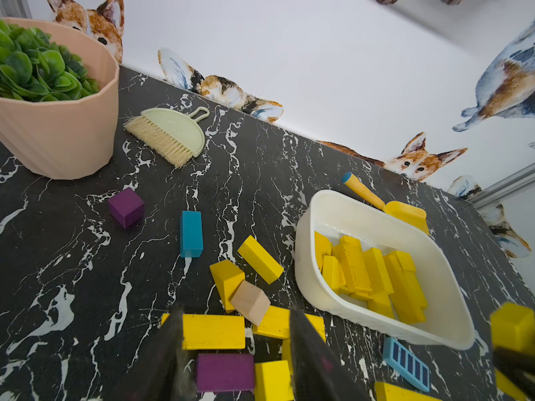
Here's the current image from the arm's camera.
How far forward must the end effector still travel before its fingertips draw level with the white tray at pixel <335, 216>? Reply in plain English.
In the pointing direction, the distance still to close between the jaws and the white tray at pixel <335, 216> is 25.4 centimeters.
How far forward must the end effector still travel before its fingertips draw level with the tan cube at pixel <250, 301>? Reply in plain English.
In the pointing direction, the distance still to close between the jaws and the tan cube at pixel <250, 301> is 10.7 centimeters.
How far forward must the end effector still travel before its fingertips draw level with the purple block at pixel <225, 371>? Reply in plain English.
In the pointing direction, the distance still to close between the jaws and the purple block at pixel <225, 371> is 6.2 centimeters.
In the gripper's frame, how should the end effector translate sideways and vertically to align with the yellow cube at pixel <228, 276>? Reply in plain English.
Aligning the claw with the yellow cube at pixel <228, 276> in the end effector's frame takes 1.1 centimeters left and 11.1 centimeters down.
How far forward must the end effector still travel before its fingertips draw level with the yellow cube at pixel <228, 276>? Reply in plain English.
In the pointing direction, the distance still to close between the jaws and the yellow cube at pixel <228, 276> is 13.3 centimeters.
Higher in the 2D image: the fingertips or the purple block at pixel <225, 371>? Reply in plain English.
The fingertips are higher in the 2D image.
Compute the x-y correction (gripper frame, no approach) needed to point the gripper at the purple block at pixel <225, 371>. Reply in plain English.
Aligning the claw with the purple block at pixel <225, 371> in the tool frame takes 1.2 centimeters left and 15.7 centimeters down.
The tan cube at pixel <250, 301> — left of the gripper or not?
No
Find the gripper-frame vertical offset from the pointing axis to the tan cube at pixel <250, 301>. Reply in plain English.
The TCP, moving up or down in the gripper's frame to center on the tan cube at pixel <250, 301>, needs to go 11.9 centimeters down.
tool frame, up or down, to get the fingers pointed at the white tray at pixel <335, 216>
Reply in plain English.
To aim directly at the white tray at pixel <335, 216>, the end effector must shift, in its own frame, down.
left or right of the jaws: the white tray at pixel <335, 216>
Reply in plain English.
To grasp the white tray at pixel <335, 216>, the jaws have to slide right.
